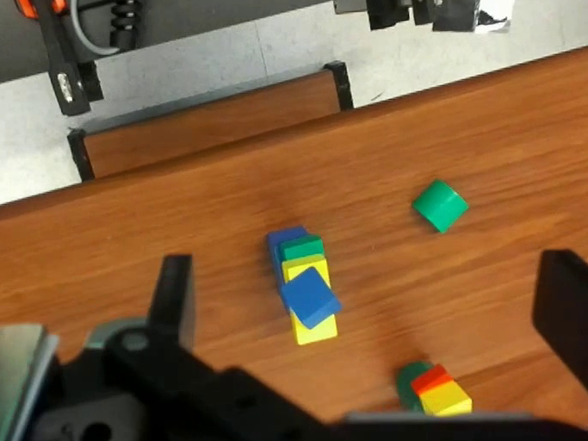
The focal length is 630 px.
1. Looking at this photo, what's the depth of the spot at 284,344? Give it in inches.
~21.0 inches.
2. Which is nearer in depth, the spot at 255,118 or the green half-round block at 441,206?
The green half-round block at 441,206.
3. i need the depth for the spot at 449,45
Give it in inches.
~52.2 inches.
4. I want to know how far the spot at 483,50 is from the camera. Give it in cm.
~134.9 centimeters.
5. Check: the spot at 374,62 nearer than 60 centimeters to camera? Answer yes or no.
No.
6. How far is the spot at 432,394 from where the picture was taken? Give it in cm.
~50.5 centimeters.
